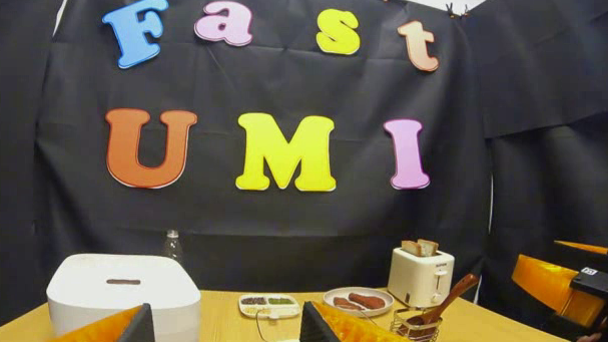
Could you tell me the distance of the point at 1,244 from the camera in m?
0.621

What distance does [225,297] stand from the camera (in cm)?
83.4

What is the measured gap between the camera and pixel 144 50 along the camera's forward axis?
3.256ft

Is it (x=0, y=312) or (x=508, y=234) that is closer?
(x=0, y=312)

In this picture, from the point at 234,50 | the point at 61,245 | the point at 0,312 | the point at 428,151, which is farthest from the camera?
the point at 428,151

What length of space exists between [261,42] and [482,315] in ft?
4.058

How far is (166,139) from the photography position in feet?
3.251

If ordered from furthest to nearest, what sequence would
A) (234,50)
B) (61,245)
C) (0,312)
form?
(234,50), (61,245), (0,312)

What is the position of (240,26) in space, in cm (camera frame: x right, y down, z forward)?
(-21.9, -63.0, 109.5)

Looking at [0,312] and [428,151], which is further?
[428,151]

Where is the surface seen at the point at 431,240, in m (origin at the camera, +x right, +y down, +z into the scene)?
(0.520, 0.308, 1.187)

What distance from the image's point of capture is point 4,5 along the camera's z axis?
0.532 metres

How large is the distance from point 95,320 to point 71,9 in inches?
52.43

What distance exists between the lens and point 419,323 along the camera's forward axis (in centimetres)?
52.3

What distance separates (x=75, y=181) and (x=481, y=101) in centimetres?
171.9

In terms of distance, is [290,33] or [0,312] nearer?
[0,312]

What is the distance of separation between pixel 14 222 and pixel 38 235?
0.390 ft

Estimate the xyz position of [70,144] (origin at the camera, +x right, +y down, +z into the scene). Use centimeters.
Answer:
(-78.6, -10.1, 87.2)

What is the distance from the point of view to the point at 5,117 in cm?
65.2

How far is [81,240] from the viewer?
0.870m

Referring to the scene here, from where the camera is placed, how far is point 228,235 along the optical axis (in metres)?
1.001

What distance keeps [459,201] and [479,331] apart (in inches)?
29.35

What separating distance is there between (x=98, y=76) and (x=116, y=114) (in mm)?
197
